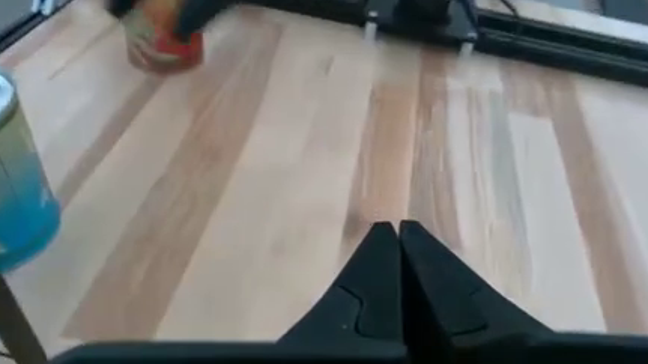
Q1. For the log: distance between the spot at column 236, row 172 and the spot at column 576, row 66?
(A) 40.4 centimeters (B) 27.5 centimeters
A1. A

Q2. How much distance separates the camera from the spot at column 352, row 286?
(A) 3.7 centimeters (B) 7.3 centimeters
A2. B

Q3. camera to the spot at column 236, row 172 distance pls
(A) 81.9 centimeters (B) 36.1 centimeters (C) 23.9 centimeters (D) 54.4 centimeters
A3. B

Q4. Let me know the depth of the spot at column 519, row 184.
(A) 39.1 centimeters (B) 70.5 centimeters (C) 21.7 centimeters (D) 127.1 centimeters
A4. A

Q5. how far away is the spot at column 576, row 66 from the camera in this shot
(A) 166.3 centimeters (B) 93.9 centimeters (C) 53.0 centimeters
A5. C

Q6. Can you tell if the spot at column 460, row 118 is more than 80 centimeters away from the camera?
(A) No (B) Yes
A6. A

